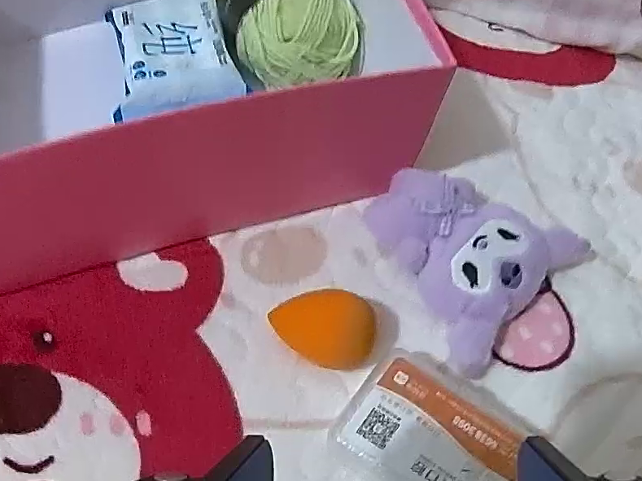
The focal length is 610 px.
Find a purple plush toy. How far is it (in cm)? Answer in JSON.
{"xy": [481, 285], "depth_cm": 31.1}
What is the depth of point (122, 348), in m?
0.287
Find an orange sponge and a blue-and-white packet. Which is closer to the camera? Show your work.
Orange sponge: at (322, 325), depth ~ 28.9 cm
Blue-and-white packet: at (172, 57), depth ~ 33.6 cm
Comparison: 28.9 < 33.6
Closer: orange sponge
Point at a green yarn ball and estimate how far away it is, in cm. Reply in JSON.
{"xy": [294, 16], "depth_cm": 32.2}
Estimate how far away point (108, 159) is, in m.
0.231
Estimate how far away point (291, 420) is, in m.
0.292
